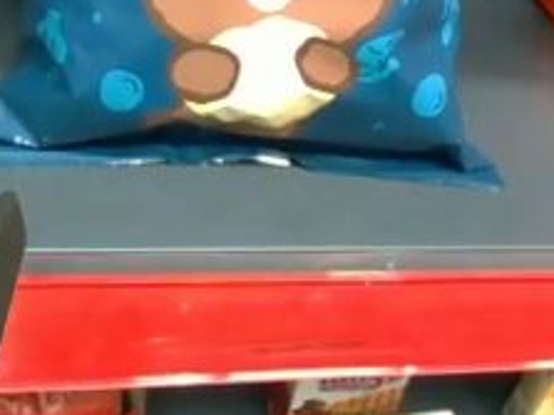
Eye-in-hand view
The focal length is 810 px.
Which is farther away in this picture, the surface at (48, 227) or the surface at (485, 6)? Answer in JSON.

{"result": "surface at (485, 6)"}

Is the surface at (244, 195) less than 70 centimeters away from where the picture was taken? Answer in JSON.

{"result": true}

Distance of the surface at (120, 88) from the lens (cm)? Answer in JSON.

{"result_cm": 27.5}

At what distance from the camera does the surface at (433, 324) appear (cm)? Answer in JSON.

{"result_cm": 30.5}

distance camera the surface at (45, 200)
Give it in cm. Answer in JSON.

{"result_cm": 28.7}

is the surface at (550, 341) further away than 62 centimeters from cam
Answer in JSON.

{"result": false}

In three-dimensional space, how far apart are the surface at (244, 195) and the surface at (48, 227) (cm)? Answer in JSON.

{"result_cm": 7.4}

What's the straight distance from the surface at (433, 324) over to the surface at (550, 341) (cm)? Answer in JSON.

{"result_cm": 5.2}

